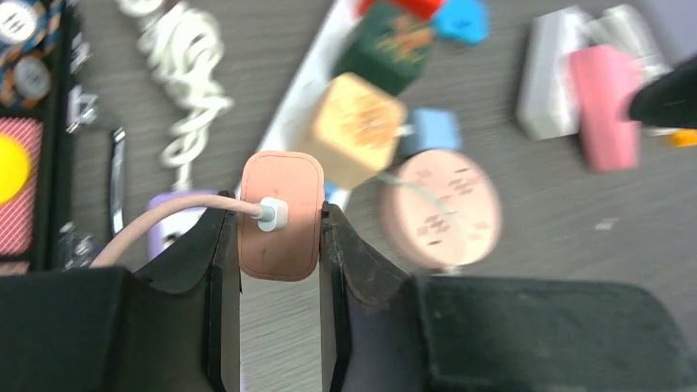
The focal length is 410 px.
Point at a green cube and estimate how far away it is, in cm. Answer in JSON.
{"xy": [384, 54], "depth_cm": 30.2}
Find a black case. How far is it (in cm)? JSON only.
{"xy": [50, 110], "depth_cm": 26.6}
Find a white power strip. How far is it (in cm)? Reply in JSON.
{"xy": [311, 80], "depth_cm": 34.7}
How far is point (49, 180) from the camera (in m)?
0.253
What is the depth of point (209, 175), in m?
0.325
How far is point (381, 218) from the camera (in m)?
0.356
